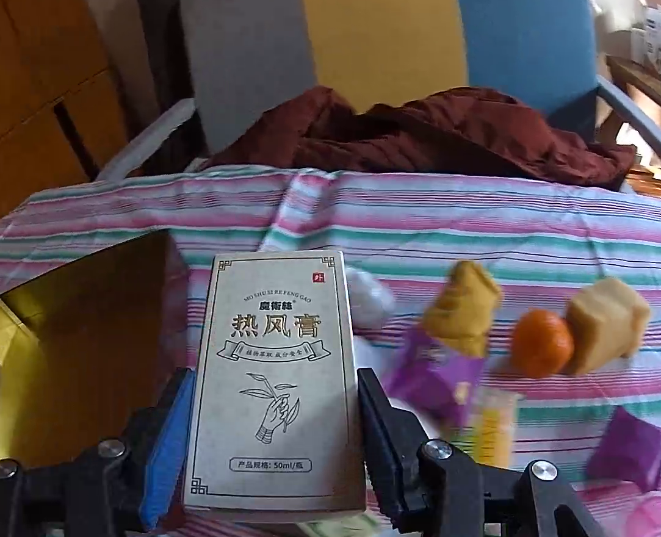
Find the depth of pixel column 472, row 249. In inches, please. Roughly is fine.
Around 14in
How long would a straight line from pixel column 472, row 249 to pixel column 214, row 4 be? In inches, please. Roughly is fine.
Around 38in
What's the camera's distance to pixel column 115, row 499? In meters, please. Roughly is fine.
Around 0.06m
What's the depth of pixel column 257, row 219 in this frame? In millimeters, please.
Around 420mm
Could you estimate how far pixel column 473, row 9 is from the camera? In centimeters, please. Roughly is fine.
Around 68cm
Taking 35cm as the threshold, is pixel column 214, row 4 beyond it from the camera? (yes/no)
Yes
